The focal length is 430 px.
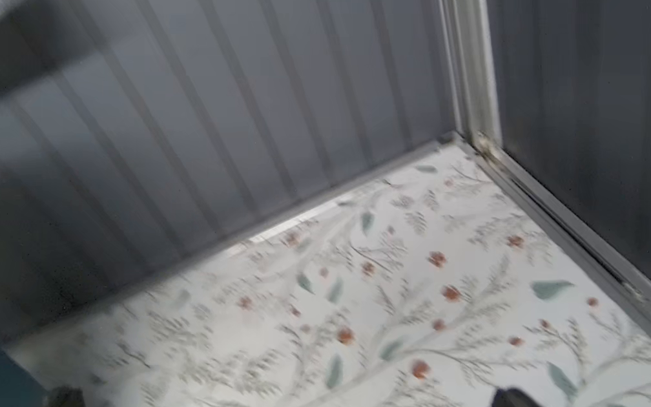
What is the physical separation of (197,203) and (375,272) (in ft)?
0.80

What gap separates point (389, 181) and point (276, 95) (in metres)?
0.17

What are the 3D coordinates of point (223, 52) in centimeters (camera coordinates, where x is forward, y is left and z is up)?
(44.8, 11.1, 15.3)

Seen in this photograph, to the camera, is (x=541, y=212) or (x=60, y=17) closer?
(x=60, y=17)

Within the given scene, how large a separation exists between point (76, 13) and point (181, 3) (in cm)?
9.9

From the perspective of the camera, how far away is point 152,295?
548mm

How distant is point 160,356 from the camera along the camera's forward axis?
479mm

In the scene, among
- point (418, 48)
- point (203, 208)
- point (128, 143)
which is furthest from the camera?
point (203, 208)

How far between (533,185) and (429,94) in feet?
0.54

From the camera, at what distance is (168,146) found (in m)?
0.50

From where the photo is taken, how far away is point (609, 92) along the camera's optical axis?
36.3cm

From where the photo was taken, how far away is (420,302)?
426 mm

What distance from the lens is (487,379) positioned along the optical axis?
1.203 ft

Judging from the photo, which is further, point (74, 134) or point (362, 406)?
point (74, 134)

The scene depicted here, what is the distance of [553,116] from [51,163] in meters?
0.54

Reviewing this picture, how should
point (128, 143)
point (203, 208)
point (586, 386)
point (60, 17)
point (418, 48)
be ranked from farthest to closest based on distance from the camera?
point (203, 208) > point (418, 48) > point (128, 143) > point (60, 17) > point (586, 386)

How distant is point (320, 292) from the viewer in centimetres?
47.1

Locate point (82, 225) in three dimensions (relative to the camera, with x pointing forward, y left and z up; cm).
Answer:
(52.2, 30.5, -2.4)

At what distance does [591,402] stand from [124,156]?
485 mm

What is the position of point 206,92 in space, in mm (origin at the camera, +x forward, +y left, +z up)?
(471, 135, 118)

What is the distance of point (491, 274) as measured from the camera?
0.42m

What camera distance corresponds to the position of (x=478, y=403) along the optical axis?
358 mm

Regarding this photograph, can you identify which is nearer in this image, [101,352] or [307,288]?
[307,288]
